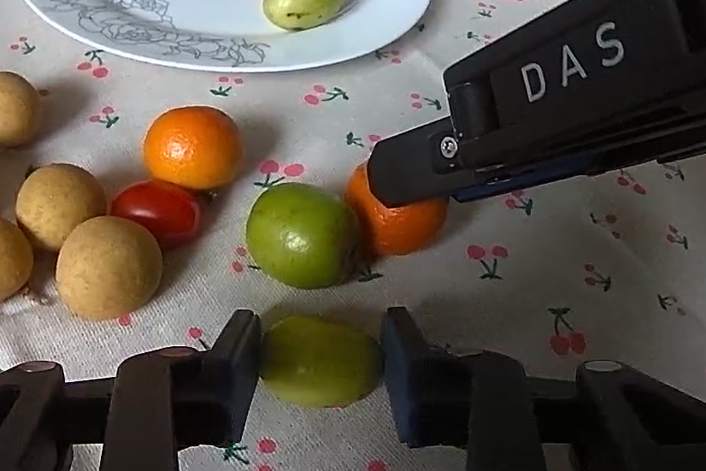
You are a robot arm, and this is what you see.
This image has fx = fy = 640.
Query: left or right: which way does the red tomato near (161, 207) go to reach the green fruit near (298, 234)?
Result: right
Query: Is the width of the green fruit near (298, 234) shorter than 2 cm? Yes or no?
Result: no
